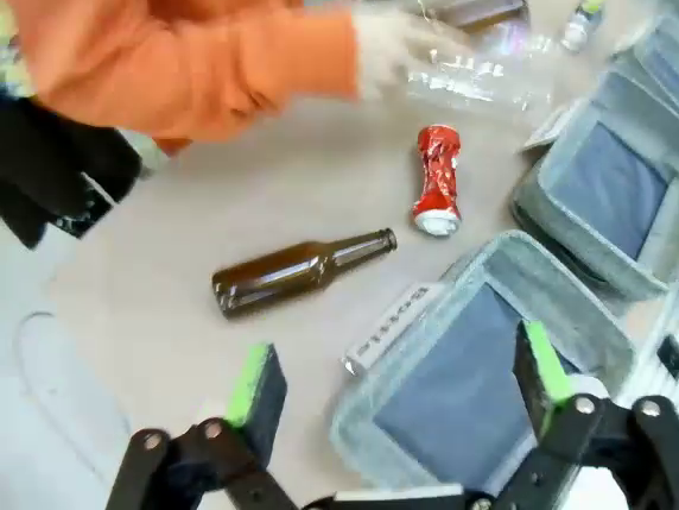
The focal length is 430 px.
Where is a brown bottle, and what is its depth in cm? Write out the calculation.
Location: (299, 269)
Edges: (216, 297), (395, 238)
Size in pixels = √((395 − 216)² + (297 − 238)²) = 188 px
True size ≈ 19.4 cm
Distance from the camera = focal length × true size / size in pixels = 430 × 19.4 / 188 = 44.4 cm
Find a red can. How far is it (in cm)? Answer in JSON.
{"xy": [436, 213], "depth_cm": 46.3}
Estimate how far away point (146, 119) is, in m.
0.34
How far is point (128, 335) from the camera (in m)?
0.41
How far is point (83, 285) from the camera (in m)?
0.41
